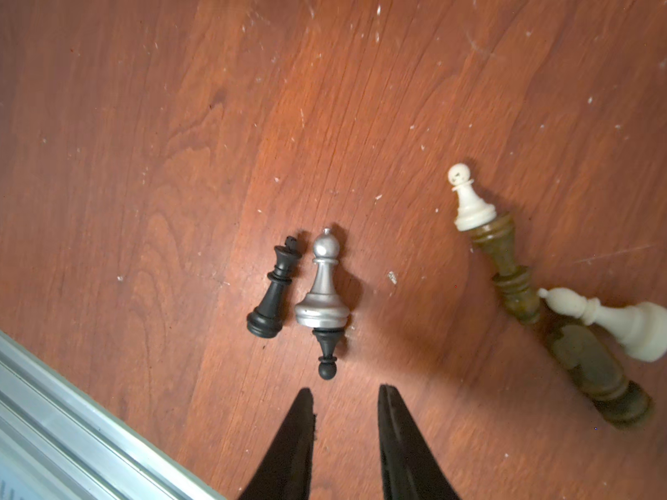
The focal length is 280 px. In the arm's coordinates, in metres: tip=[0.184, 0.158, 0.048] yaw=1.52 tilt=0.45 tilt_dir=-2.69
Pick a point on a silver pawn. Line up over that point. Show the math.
Silver pawn: pixel (323, 313)
Where the gripper would land: (372, 352)
Error right in the picture ≈ -0.020 m
Error up in the picture ≈ 0.021 m
Picture right, in the arm's axes = (cos(yaw), sin(yaw)) = (cos(1.52), sin(1.52)) = (0.051, 0.999)
Picture up, in the arm's axes = (-sin(yaw), cos(yaw)) = (-0.999, 0.051)
Move = error right × picture right + error up × picture up = -0.020 × (0.051, 0.999) + 0.021 × (-0.999, 0.051) = (-0.022, -0.019) m
New position = tip + move = (0.184, 0.158) + (-0.022, -0.019) = (0.162, 0.139) m
Length of the move = √((-0.022)² + (-0.019)²) = 0.029 m
Lined up before the move (within 0.02 m)? 0.029 ≥ 0.02, so no
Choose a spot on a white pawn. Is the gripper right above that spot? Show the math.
White pawn: pixel (476, 212)
Where the gripper would land: (372, 352)
Error right in the picture ≈ 0.042 m
Error up in the picture ≈ 0.062 m
Picture right, in the arm's axes = (cos(yaw), sin(yaw)) = (cos(1.52), sin(1.52)) = (0.051, 0.999)
Picture up, in the arm's axes = (-sin(yaw), cos(yaw)) = (-0.999, 0.051)
Move = error right × picture right + error up × picture up = 0.042 × (0.051, 0.999) + 0.062 × (-0.999, 0.051) = (-0.060, 0.045) m
New position = tip + move = (0.184, 0.158) + (-0.060, 0.045) = (0.124, 0.203) m
Length of the move = √((-0.060)² + 0.045²) = 0.075 m
Lined up (within 0.02 m)? 0.075 ≥ 0.02, so no
